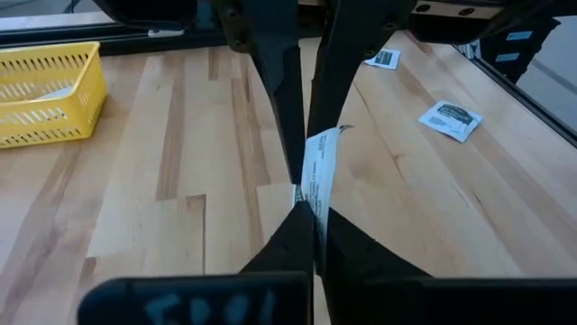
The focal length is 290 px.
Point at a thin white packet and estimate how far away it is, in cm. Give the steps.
Pixel: (447, 118)
Opposite edges: (430, 109), (472, 129)
Size in the image = sqrt((472 - 430)**2 + (129 - 109)**2) = 47 px
Real size ~ 4.8 cm
Depth = focal length * real size / size in the image = 290 * 4.8 / 47 = 29.6 cm
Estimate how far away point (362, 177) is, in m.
0.264
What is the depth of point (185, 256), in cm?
21.4
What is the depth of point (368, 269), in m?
0.061
